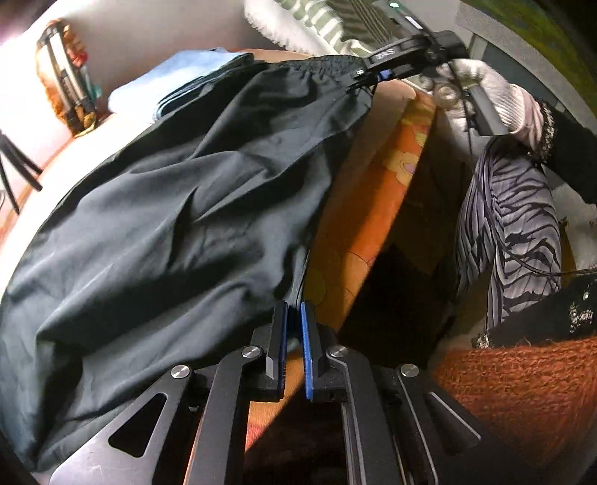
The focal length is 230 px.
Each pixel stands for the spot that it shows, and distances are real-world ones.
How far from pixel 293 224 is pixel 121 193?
16.7 cm

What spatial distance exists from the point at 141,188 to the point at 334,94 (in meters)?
0.249

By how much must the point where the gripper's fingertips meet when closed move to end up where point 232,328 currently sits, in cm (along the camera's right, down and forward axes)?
(-3.6, 1.2, -0.7)

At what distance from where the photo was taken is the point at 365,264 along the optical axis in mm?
165

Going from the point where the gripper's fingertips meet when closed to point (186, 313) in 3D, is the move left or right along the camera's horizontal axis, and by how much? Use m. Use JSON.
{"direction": "left", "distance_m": 0.067}

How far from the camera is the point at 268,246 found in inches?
5.93

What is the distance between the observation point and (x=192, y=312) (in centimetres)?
12.8

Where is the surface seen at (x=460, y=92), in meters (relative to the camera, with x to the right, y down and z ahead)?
(0.199, -0.185, 0.169)

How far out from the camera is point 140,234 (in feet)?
0.496

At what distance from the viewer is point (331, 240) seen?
0.174 metres

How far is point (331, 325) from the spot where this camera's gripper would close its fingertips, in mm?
33

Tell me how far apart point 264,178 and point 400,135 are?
0.214 metres

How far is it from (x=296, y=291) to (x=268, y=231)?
4.7cm

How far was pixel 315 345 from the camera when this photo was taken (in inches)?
3.30

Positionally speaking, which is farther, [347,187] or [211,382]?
[347,187]

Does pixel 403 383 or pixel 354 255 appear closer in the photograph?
pixel 403 383

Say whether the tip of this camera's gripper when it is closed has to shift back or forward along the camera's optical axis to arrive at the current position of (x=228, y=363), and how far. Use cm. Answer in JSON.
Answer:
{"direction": "back", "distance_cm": 5.9}

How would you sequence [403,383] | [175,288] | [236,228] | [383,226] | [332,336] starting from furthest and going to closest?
[383,226] > [236,228] > [175,288] > [332,336] > [403,383]

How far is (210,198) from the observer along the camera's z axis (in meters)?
0.158

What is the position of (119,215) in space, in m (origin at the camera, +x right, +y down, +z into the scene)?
(-0.158, -0.029, 0.162)

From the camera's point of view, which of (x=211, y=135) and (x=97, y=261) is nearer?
(x=97, y=261)

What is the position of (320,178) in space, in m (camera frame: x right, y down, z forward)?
(0.021, -0.056, 0.178)

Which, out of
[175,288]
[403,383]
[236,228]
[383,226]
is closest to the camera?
[403,383]

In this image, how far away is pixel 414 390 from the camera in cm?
5.6

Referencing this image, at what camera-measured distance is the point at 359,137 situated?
0.795ft

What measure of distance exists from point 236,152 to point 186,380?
17.4cm

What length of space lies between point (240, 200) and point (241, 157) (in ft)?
0.147
